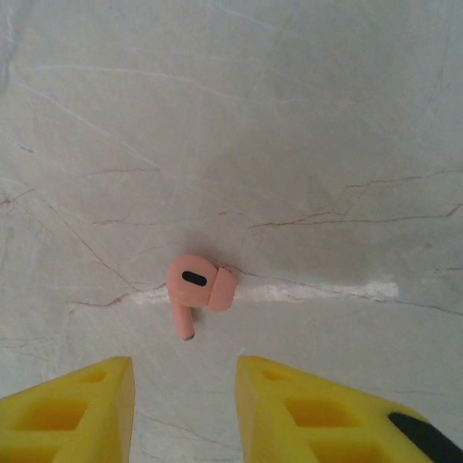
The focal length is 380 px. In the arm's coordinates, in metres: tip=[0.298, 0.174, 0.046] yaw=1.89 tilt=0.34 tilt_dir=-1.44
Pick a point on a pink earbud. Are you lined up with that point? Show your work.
Pink earbud: at (196, 284)
Going straight down, the gripper lands at: (211, 314)
Gap right in the picture ≈ -0.005 m
Gap up in the picture ≈ 0.010 m
Picture right, in the arm's axes = (cos(yaw), sin(yaw)) = (cos(1.89), sin(1.89)) = (-0.314, 0.949)
Picture up, in the arm's axes = (-sin(yaw), cos(yaw)) = (-0.949, -0.314)
Move = gap right · picture right + gap up · picture up = -0.005 · (-0.314, 0.949) + 0.010 · (-0.949, -0.314) = (-0.008, -0.008) m
Goal = tip + move = (0.298, 0.174) + (-0.008, -0.008) = (0.290, 0.166) m
Length of the move = √((-0.008)² + (-0.008)²) = 0.011 m
Lined up (within 0.02 m)? 0.011 < 0.02, so yes
